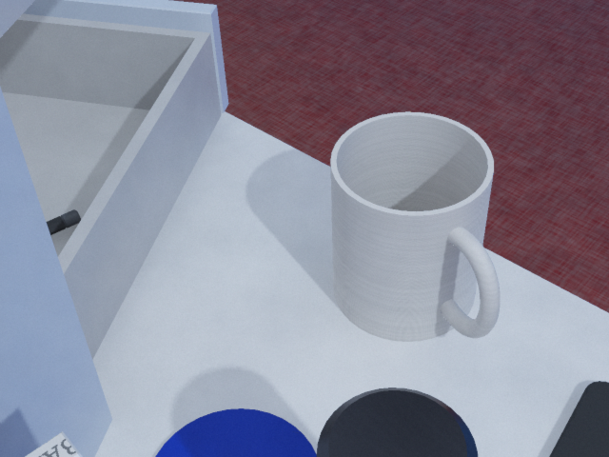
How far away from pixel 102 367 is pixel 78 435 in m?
0.067

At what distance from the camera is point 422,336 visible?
0.480m

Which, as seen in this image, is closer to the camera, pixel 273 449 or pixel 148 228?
pixel 273 449

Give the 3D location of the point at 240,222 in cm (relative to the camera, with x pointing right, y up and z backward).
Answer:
(-4.1, 0.4, -55.8)

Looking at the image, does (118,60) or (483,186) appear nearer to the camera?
(483,186)

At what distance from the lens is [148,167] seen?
19.86 inches

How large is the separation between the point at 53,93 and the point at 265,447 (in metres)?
0.335

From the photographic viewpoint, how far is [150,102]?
0.619 meters

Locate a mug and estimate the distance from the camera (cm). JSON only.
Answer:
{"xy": [412, 251], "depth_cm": 43.3}

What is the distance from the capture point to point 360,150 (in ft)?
1.572

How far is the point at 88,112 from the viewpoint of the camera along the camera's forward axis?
0.625 metres

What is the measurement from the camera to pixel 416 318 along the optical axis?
469mm

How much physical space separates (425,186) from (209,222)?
0.144 m

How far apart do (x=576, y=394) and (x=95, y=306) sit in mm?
258

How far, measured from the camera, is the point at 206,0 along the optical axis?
2464mm

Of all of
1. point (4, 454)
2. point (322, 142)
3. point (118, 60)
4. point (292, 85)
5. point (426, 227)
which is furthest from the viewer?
point (292, 85)

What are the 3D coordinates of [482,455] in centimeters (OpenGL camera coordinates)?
(8.9, -11.3, -42.9)

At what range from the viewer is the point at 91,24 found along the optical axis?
589mm
